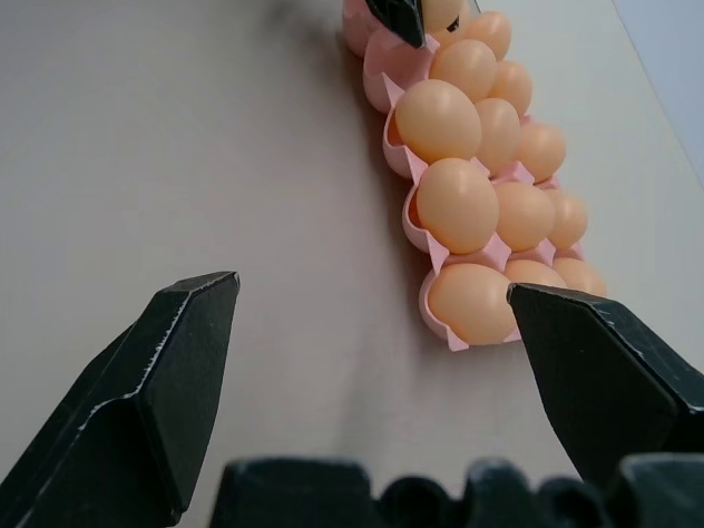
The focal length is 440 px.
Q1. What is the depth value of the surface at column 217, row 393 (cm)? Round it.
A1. 9 cm

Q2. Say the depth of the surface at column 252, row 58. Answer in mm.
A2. 227 mm

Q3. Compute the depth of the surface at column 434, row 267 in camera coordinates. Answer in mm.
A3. 208 mm

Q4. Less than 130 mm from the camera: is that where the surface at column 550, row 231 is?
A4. no

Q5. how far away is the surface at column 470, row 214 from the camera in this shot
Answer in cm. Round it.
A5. 21 cm

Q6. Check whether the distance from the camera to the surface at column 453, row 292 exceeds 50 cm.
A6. no

